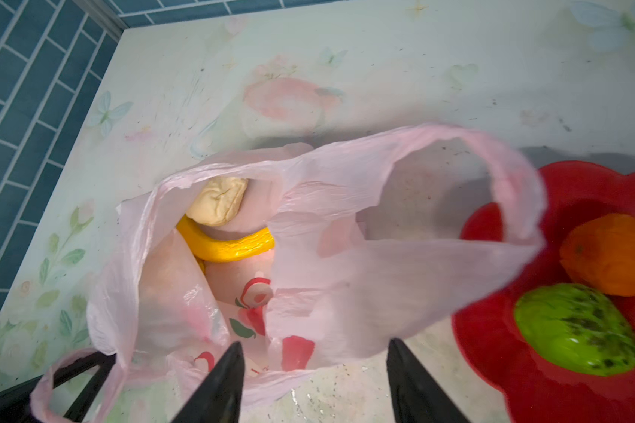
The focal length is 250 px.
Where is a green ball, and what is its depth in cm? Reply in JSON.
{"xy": [577, 329], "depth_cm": 19.2}
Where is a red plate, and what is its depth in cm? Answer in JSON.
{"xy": [491, 343], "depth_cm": 24.4}
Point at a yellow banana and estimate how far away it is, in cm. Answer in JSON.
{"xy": [234, 246], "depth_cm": 33.7}
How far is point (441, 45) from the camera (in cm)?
37.3
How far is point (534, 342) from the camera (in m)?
0.221
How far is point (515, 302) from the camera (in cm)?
26.5
